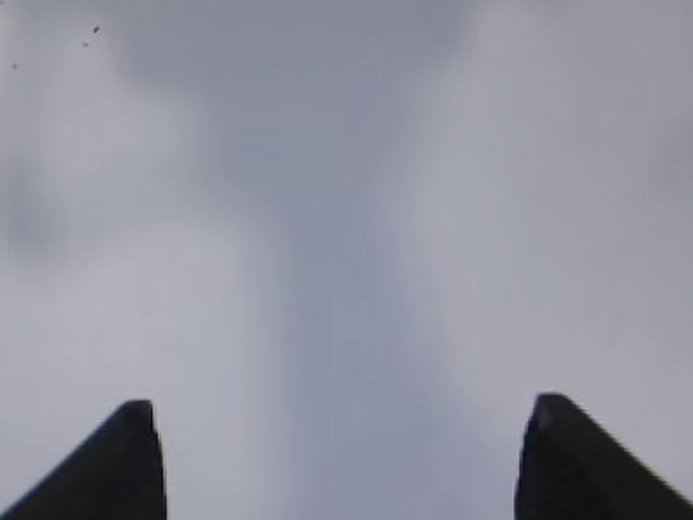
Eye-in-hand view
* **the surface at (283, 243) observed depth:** 28.8 cm
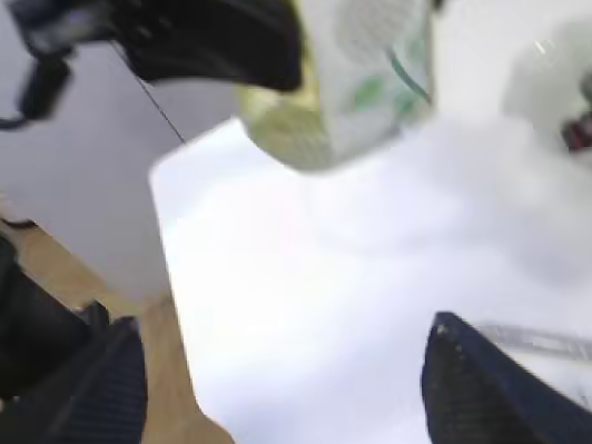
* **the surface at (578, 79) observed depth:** 53.6 cm
